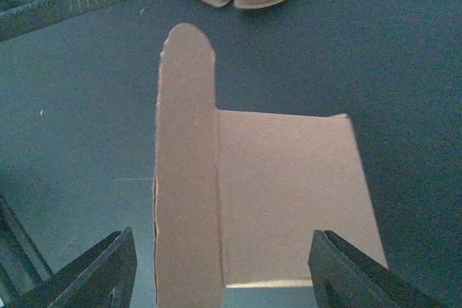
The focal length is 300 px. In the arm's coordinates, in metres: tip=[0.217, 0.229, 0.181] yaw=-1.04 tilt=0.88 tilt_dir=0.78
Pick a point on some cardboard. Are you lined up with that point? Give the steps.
Cardboard: pixel (249, 183)
Where the gripper would land if lowered vertically: (261, 253)
Error right in the image ≈ -0.006 m
Error up in the image ≈ 0.038 m
Image right, in the arm's axes = (cos(yaw), sin(yaw)) = (cos(-1.04), sin(-1.04)) = (0.506, -0.862)
Image up, in the arm's axes = (-sin(yaw), cos(yaw)) = (0.862, 0.506)
Move = error right × image right + error up × image up = -0.006 × (0.506, -0.862) + 0.038 × (0.862, 0.506) = (0.030, 0.024) m
Goal = tip + move = (0.217, 0.229) + (0.030, 0.024) = (0.247, 0.253) m
Length of the move = √(0.030² + 0.024²) = 0.038 m
Lined up (within 0.02 m)? 0.038 ≥ 0.02, so no
